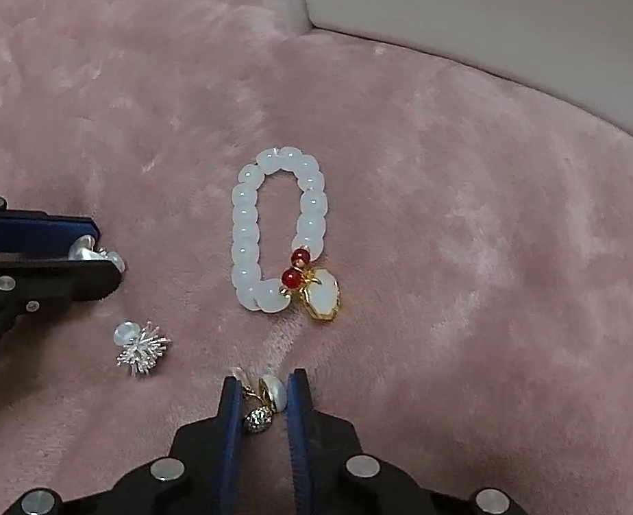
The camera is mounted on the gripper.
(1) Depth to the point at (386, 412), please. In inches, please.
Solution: 4.3in.
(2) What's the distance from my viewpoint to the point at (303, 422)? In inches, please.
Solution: 3.6in.
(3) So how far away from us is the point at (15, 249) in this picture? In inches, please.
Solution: 5.6in.
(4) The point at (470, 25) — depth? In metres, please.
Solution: 0.179m.
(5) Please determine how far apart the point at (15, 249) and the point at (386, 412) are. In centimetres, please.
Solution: 15.6cm.
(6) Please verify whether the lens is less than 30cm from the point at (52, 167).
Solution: Yes.
